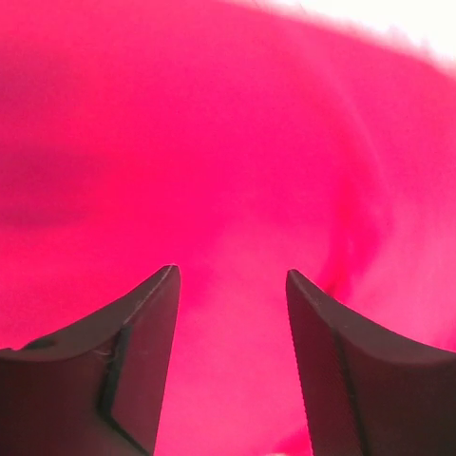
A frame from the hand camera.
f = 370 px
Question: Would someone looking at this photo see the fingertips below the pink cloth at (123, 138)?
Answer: Yes.

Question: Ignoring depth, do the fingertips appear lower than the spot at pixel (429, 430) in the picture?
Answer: No.

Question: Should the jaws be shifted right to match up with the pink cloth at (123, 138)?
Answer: no

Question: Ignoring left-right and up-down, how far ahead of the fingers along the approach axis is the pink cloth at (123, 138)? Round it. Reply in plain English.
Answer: Approximately 0.07 metres.

